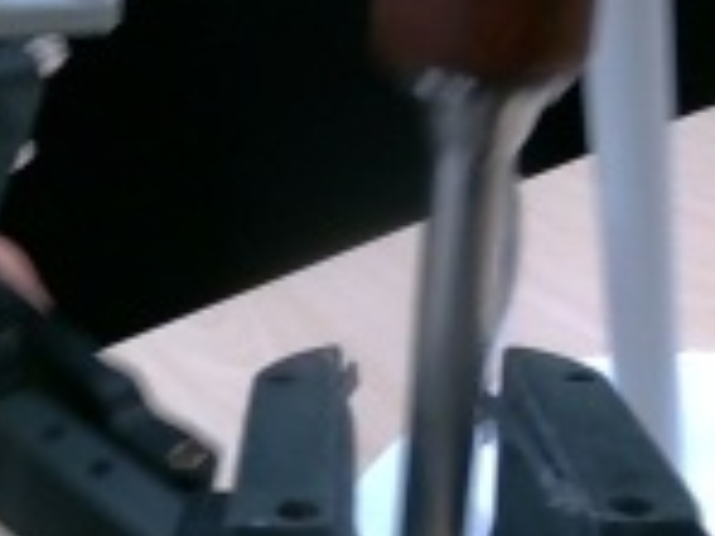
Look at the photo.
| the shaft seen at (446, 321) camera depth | 8.3 cm |
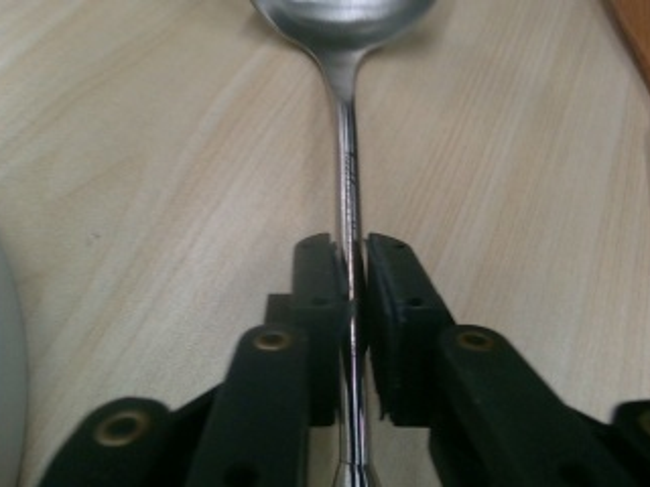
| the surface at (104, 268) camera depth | 10.7 cm |
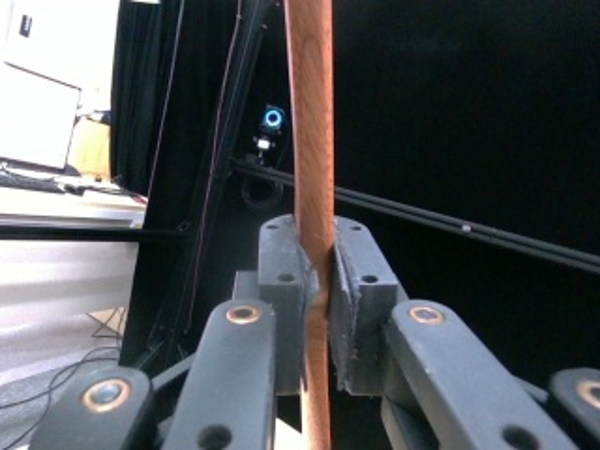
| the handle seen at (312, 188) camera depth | 9.0 cm |
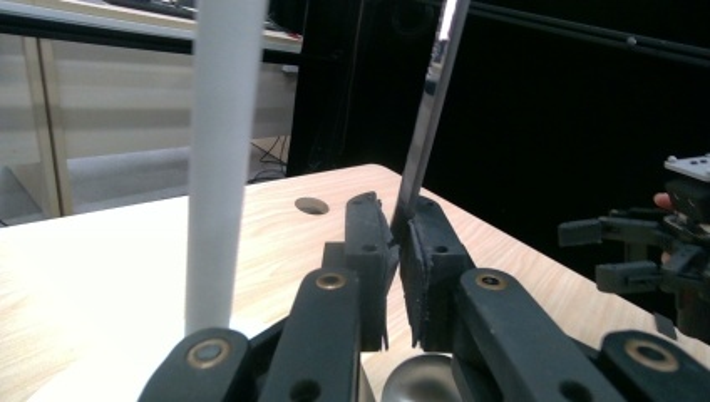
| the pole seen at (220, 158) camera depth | 11.4 cm |
